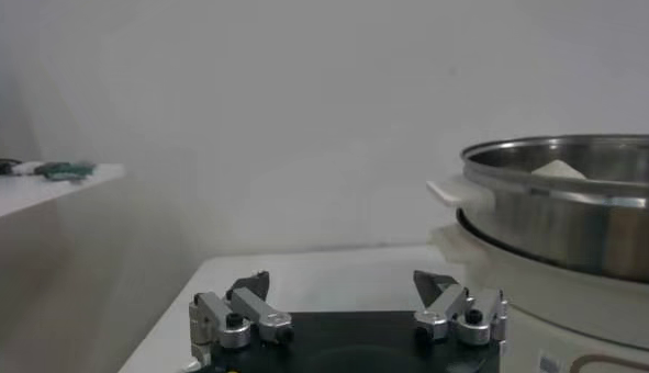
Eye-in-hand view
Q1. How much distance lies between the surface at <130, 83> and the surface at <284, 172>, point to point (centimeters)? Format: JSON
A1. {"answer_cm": 32.0}

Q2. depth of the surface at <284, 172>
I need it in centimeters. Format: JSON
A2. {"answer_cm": 68.7}

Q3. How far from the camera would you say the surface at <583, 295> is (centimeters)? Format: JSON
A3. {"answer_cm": 27.1}

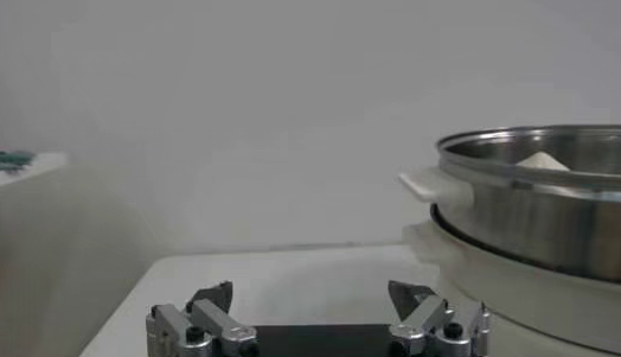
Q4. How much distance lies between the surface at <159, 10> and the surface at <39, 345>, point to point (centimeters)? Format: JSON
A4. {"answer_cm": 68.8}

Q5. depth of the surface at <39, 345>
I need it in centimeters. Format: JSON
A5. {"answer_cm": 73.8}

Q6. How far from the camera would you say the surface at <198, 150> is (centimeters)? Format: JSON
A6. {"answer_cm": 66.4}

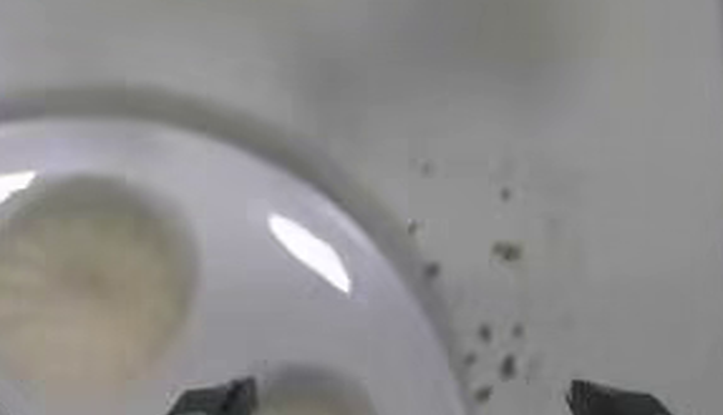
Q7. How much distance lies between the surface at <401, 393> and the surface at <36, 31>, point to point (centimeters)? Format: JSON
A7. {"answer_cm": 22.7}

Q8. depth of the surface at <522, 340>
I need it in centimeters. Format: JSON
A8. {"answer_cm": 40.6}

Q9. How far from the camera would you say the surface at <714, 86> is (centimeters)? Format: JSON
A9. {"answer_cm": 47.0}

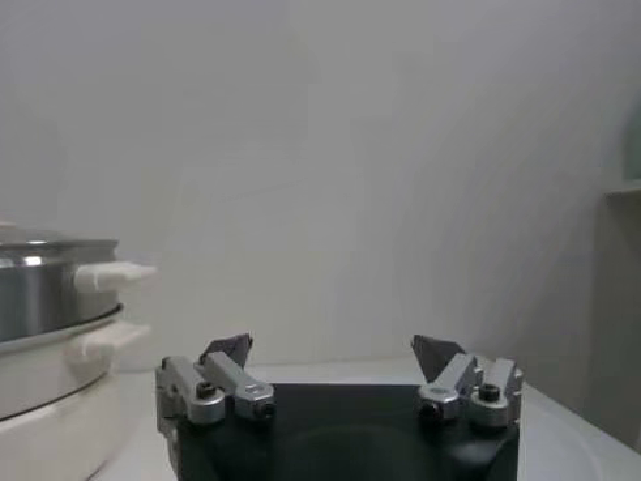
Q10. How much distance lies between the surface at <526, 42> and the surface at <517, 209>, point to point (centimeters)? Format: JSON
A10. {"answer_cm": 29.9}

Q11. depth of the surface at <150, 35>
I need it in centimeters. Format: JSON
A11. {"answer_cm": 70.5}

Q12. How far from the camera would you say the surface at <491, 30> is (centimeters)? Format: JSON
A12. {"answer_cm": 76.0}

